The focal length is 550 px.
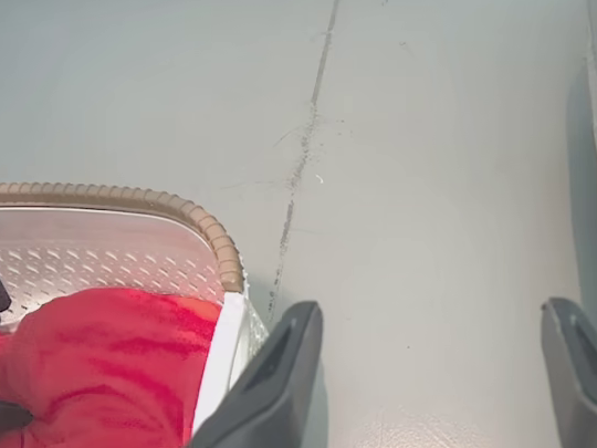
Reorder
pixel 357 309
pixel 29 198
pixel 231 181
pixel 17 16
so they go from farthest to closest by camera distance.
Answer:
pixel 17 16
pixel 231 181
pixel 357 309
pixel 29 198

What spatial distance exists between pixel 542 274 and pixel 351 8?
0.320m

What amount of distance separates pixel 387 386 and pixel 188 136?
27.3 cm

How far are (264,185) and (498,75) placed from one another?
0.714 ft

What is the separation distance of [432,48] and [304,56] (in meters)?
0.117

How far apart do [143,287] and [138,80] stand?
262mm

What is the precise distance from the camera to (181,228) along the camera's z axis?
0.276m

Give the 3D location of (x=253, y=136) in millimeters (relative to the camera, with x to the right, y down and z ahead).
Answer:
(-35, -73, 477)

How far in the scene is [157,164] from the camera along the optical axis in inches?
19.13

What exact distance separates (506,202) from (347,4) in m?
0.265

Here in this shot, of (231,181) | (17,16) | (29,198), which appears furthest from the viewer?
(17,16)

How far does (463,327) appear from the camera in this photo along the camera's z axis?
0.353 meters

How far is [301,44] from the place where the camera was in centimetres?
51.6

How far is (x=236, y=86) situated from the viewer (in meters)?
0.509

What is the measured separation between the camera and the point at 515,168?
1.310 ft

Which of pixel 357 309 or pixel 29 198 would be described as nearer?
pixel 29 198

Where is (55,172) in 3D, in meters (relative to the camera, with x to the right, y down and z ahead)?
(-0.197, -0.043, 0.508)

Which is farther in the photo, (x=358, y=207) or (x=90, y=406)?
(x=358, y=207)

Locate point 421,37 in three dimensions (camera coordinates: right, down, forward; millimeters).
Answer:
(112, -172, 489)

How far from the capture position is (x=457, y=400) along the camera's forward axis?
332 mm

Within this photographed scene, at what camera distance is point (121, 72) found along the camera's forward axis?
55.2cm

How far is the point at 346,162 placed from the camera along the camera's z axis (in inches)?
17.37

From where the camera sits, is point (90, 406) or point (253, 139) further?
point (253, 139)
